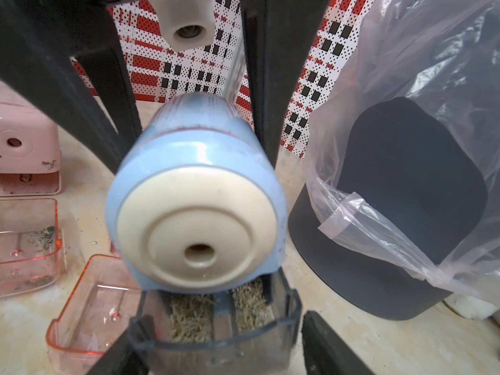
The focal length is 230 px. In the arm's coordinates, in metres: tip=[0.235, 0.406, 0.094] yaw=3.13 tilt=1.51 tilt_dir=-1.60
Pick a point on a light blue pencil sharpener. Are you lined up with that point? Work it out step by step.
Light blue pencil sharpener: pixel (195, 199)
Going straight down, the gripper lands at: (226, 332)
Error right in the picture ≈ -0.027 m
Error up in the picture ≈ -0.007 m (measured in the arm's xy plane; from this camera angle, the point appears above the landing spot)
Picture right, in the arm's axes = (cos(yaw), sin(yaw)) = (cos(3.13), sin(3.13)) = (-1.000, 0.012)
Picture up, in the arm's axes = (-sin(yaw), cos(yaw)) = (-0.012, -1.000)
Move = error right × picture right + error up × picture up = -0.027 × (-1.000, 0.012) + (-0.007) × (-0.012, -1.000) = (0.027, 0.007) m
New position = tip + move = (0.235, 0.406) + (0.027, 0.007) = (0.262, 0.413) m
Length of the move = √(0.027² + 0.007²) = 0.028 m
Lined up (within 0.02 m)? 0.028 ≥ 0.02, so no
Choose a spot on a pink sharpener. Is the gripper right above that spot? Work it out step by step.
Pink sharpener: pixel (11, 141)
Going straight down, the gripper lands at: (226, 332)
Error right in the picture ≈ -0.173 m
Error up in the picture ≈ 0.119 m
Picture right, in the arm's axes = (cos(yaw), sin(yaw)) = (cos(3.13), sin(3.13)) = (-1.000, 0.012)
Picture up, in the arm's axes = (-sin(yaw), cos(yaw)) = (-0.012, -1.000)
Move = error right × picture right + error up × picture up = -0.173 × (-1.000, 0.012) + 0.119 × (-0.012, -1.000) = (0.172, -0.121) m
New position = tip + move = (0.235, 0.406) + (0.172, -0.121) = (0.407, 0.285) m
Length of the move = √(0.172² + (-0.121)²) = 0.210 m
Lined up (within 0.02 m)? 0.210 ≥ 0.02, so no
